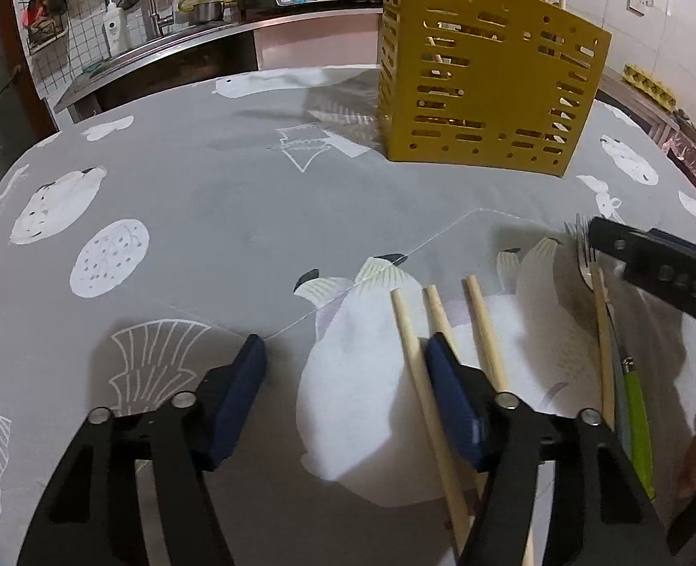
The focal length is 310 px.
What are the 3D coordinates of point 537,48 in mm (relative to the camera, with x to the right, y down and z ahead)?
(117, -140, 121)

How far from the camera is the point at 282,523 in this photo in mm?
83

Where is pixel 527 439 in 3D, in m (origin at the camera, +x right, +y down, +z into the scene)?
(0.044, 0.039, 0.060)

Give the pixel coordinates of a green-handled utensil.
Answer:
(637, 426)

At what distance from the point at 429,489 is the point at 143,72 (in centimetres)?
104.2

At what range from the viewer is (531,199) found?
0.586 feet

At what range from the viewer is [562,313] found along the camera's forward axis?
12.9cm

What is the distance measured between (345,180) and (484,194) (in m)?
0.09

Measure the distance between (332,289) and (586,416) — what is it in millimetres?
113

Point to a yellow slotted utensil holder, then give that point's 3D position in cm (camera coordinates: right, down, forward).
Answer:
(487, 88), at (8.7, -11.8, 15.0)

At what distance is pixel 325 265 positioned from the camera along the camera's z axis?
14.7 cm

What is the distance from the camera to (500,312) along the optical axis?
0.13 m

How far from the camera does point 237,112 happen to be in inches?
9.15

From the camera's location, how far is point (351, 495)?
0.09 meters

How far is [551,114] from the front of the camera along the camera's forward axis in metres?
0.16

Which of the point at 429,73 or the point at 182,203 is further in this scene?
the point at 182,203

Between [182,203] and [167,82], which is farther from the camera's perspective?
[167,82]

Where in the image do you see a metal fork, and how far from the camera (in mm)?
[588,264], 147 mm

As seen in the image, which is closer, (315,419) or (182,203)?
(315,419)

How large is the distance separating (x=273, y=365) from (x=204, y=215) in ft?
0.33
